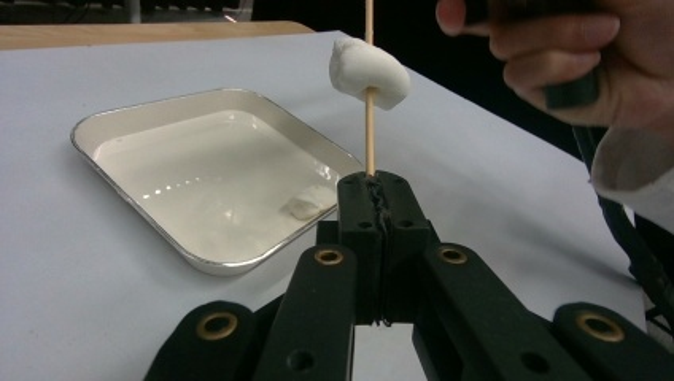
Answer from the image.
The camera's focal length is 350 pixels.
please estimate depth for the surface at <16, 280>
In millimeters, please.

About 151 mm.

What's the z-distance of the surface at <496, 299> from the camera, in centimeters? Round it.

That's 6 cm.

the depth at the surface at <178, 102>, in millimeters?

Depth: 262 mm.

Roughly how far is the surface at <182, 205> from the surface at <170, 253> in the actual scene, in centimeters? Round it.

Somewhere around 3 cm.

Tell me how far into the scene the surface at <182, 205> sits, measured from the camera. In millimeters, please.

That's 207 mm.

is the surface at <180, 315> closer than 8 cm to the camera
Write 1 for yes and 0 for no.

0

